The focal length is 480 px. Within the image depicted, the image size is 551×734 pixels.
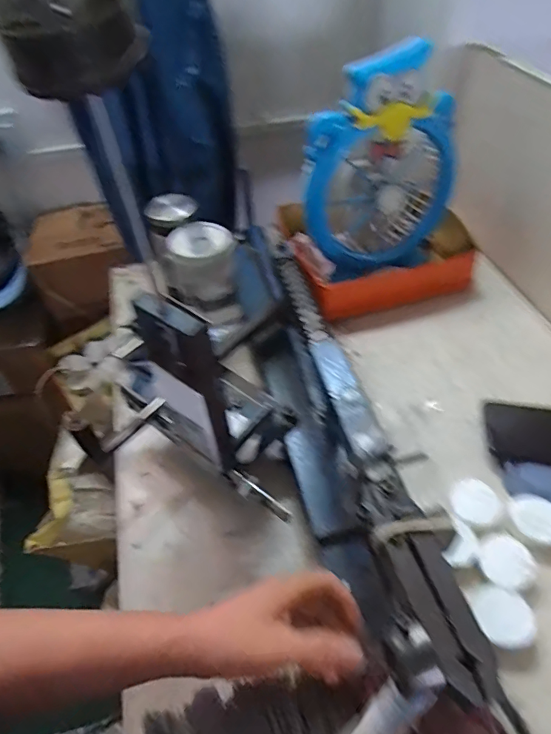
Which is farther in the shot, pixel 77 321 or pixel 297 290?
pixel 77 321

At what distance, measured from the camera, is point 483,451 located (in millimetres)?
536

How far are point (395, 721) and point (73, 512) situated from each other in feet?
1.638

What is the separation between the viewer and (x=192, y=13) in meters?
0.649

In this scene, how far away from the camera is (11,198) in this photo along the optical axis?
94.6cm

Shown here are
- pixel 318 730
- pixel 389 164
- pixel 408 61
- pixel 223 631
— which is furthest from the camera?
pixel 389 164

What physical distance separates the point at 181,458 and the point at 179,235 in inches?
10.85

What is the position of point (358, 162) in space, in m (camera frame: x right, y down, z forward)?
(0.116, -0.283, 0.660)

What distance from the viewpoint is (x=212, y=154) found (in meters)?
0.783

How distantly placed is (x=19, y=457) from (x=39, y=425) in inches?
3.85

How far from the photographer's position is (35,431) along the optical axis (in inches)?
46.92

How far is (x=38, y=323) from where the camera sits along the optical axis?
1.003 metres

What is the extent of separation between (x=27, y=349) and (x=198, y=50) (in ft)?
2.234

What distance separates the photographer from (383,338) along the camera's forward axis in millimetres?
677

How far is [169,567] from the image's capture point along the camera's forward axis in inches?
18.55

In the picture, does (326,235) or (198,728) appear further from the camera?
(326,235)

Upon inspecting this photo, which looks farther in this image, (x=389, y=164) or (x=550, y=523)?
(x=389, y=164)

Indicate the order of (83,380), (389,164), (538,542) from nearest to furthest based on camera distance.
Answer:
(538,542)
(389,164)
(83,380)

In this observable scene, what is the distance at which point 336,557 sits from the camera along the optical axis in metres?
0.435

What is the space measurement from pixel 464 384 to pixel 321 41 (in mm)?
759

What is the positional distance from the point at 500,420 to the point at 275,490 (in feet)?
0.902

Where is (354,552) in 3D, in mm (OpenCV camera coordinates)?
(71, 168, 431)

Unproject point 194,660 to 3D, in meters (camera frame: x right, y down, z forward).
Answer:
(-0.054, 0.195, 0.315)
